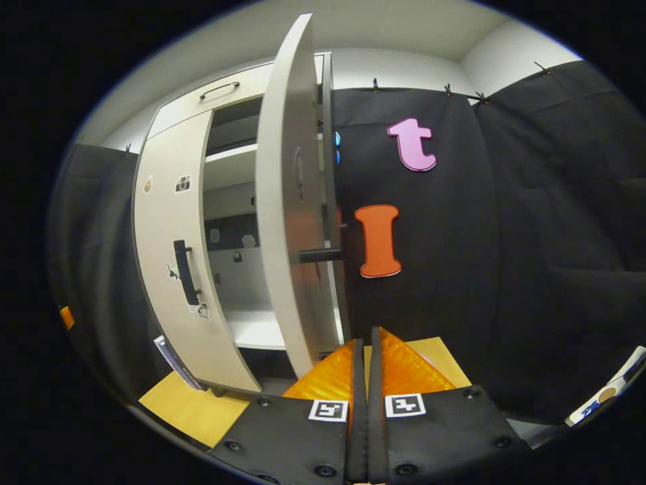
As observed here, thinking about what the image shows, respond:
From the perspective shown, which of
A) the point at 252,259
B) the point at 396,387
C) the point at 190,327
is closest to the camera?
the point at 396,387

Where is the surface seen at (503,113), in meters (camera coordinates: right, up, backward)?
(0.519, 0.471, -0.368)

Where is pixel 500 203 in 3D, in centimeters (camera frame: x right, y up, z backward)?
(46.4, 12.5, -42.3)

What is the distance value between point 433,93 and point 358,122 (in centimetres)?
28.4

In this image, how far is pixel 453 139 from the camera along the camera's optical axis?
0.427 metres

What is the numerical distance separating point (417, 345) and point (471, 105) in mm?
793

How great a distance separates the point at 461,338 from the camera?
17.54 inches

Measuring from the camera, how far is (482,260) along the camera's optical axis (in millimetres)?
433

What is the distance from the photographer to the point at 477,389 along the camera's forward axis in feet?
0.150

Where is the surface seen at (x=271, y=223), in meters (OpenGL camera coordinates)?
(-0.020, 0.008, -0.082)

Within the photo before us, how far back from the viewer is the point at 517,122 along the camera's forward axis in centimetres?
33.9

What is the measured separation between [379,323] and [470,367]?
14.91 inches

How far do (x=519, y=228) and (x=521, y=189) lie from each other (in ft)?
0.404

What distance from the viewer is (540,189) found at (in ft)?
1.108

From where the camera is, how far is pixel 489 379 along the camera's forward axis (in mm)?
408

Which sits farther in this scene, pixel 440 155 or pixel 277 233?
pixel 440 155

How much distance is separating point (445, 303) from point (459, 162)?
0.414 metres

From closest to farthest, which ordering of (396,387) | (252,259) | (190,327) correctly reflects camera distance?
1. (396,387)
2. (190,327)
3. (252,259)

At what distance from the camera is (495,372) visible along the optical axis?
40.5 cm

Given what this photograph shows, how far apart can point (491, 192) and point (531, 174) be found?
158mm

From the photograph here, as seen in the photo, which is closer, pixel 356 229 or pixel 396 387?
pixel 396 387

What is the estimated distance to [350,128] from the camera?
458mm

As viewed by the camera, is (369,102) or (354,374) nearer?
(354,374)
